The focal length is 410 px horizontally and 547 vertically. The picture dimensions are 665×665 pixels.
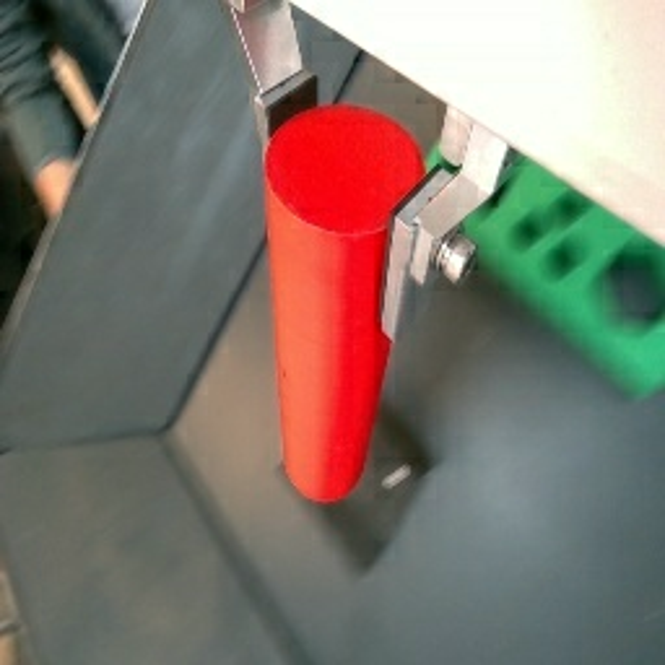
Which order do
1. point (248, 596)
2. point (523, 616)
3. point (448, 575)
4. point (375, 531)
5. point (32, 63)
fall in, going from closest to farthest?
point (523, 616) → point (448, 575) → point (375, 531) → point (248, 596) → point (32, 63)

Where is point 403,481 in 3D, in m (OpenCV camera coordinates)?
(0.079, 0.112, 0.404)

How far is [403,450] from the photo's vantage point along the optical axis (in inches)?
15.87

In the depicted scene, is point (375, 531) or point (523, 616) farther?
point (375, 531)

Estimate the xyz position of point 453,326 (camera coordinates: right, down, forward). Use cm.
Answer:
(12.8, -0.5, 40.5)

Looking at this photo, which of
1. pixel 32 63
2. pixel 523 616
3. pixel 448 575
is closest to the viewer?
pixel 523 616

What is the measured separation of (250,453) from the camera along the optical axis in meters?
0.496

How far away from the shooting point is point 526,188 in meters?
0.341

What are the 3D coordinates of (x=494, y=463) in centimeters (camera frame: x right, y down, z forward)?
(15.8, 9.2, 37.6)

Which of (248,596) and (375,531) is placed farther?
(248,596)

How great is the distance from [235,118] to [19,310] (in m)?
0.320

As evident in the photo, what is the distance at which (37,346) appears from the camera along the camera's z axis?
1.658 ft

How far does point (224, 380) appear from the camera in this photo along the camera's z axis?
1.723ft

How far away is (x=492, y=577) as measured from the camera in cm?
36.7

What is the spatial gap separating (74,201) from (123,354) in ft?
0.493

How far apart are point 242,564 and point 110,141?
0.403 m

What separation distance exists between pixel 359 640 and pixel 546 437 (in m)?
0.240

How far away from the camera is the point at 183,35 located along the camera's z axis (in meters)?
0.447

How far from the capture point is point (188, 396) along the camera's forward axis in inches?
21.66

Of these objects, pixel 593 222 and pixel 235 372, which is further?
pixel 235 372

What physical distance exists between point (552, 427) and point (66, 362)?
55.7cm

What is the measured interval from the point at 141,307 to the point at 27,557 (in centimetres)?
25.0

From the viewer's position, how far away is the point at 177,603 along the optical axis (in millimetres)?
453
